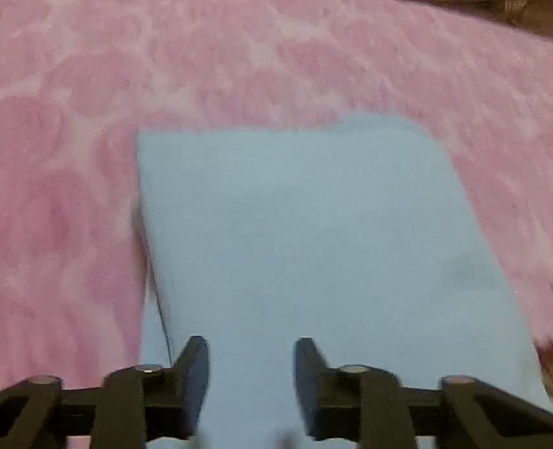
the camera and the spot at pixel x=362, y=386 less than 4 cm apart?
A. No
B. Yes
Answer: A. No
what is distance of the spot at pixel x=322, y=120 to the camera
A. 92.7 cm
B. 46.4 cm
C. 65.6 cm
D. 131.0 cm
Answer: B. 46.4 cm
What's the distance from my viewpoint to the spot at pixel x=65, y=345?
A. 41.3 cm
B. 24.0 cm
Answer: B. 24.0 cm
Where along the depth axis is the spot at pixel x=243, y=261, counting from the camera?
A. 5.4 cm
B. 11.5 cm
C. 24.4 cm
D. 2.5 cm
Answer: C. 24.4 cm
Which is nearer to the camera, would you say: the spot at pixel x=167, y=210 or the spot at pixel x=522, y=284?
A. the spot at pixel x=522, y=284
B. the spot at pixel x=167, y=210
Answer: B. the spot at pixel x=167, y=210
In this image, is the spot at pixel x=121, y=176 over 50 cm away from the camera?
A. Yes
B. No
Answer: B. No
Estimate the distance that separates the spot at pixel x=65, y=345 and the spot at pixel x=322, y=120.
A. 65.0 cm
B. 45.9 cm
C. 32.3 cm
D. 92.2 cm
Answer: C. 32.3 cm
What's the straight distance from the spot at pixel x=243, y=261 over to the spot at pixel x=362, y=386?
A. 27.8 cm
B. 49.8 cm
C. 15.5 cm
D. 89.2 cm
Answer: C. 15.5 cm
